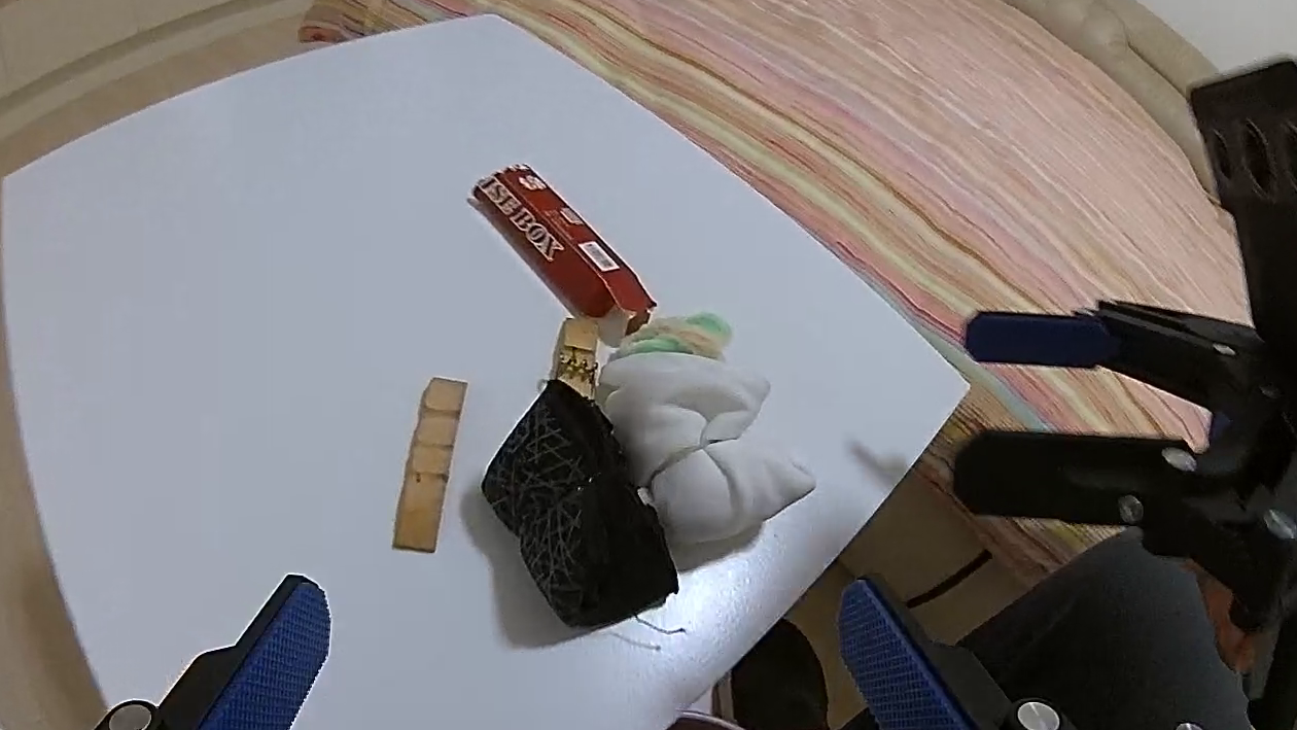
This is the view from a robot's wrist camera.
**Question:** Is the breadth of the black cloth pouch smaller than 6 cm? Yes or no?
**Answer:** yes

**Question:** At which pixel can you see the long red box, and how far away, in cm?
**Answer:** (561, 240), 23 cm

**Question:** Point to a white table, then give the depth in cm.
**Answer:** (216, 291), 20 cm

**Question:** Point to a striped bed, then give the depth in cm.
**Answer:** (885, 75), 68 cm

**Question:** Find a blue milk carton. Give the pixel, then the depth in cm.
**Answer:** blue milk carton not found

